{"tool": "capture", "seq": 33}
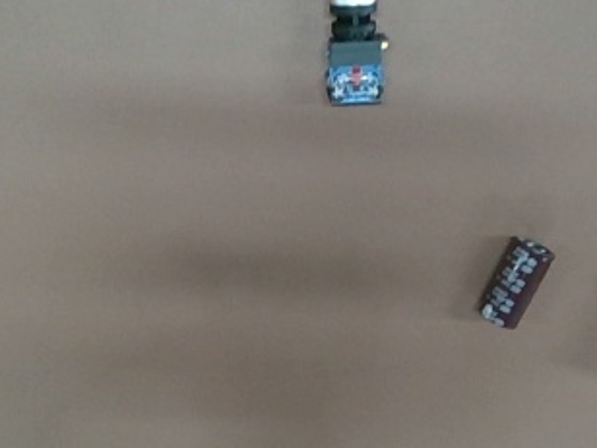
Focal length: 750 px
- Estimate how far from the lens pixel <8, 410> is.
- about 580 mm
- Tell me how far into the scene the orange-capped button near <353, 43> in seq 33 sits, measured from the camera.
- about 470 mm
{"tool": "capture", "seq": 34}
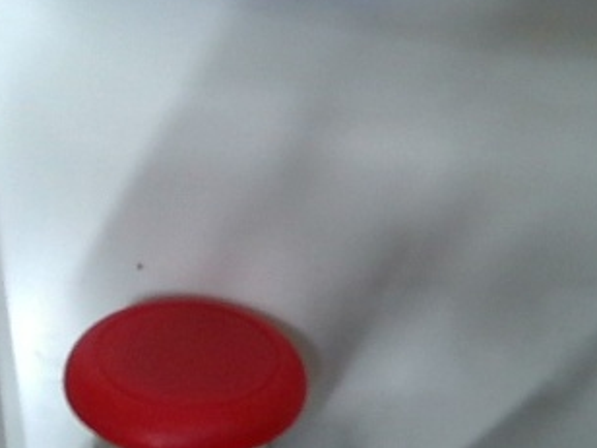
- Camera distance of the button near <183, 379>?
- about 114 mm
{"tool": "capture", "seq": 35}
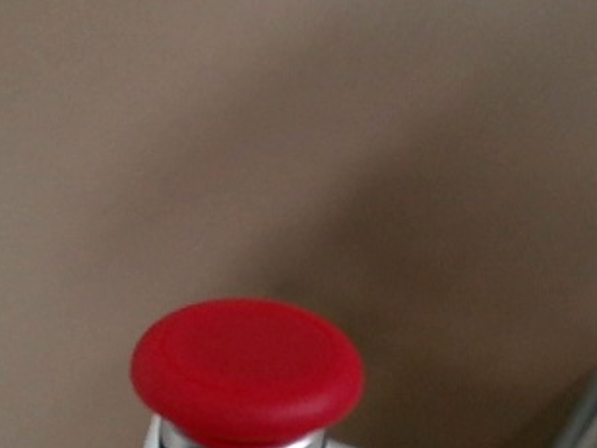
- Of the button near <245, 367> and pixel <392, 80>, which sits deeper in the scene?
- pixel <392, 80>
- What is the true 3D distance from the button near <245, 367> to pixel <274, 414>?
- about 11 mm
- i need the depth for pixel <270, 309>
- about 138 mm
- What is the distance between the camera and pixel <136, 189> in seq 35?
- about 393 mm
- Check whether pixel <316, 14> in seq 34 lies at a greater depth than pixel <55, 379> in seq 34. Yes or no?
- no
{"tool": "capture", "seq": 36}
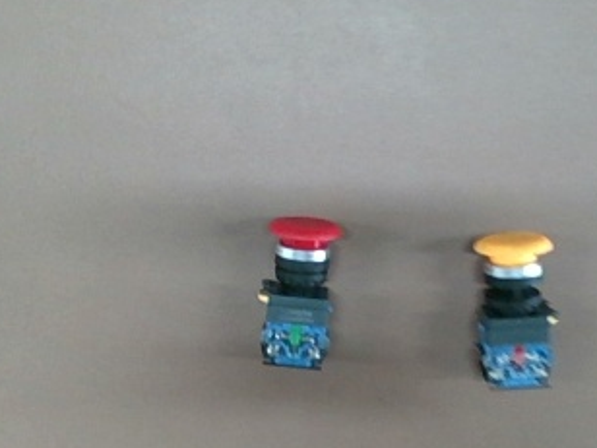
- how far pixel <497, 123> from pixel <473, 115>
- about 13 mm
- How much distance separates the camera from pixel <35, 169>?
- about 422 mm
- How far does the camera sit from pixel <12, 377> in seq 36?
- about 440 mm
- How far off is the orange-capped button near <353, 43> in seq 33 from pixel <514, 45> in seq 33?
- about 112 mm
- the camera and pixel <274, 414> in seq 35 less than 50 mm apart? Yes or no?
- no
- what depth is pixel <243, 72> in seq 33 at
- about 503 mm
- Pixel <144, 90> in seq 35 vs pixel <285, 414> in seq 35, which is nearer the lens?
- pixel <285, 414> in seq 35
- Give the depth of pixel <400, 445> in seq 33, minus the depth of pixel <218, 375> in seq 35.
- 478 mm
